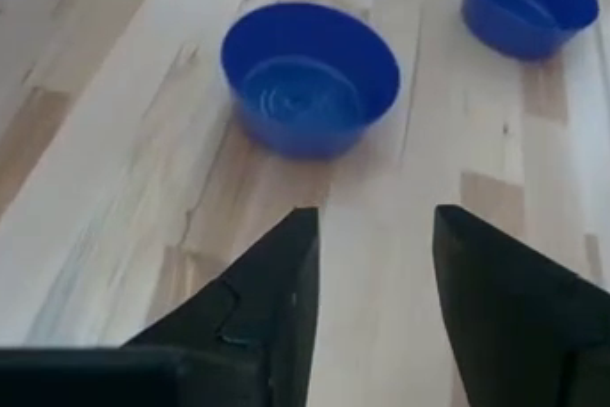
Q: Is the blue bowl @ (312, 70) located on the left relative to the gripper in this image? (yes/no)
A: Yes
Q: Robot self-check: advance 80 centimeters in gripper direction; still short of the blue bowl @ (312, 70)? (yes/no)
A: No
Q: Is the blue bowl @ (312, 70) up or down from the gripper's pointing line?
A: Down
